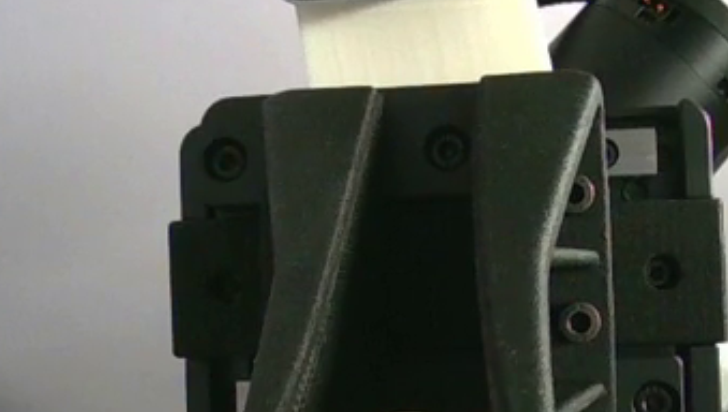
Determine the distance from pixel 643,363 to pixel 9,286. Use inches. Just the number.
22.5
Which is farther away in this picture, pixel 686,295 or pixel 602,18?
pixel 602,18
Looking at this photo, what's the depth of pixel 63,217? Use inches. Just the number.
25.2
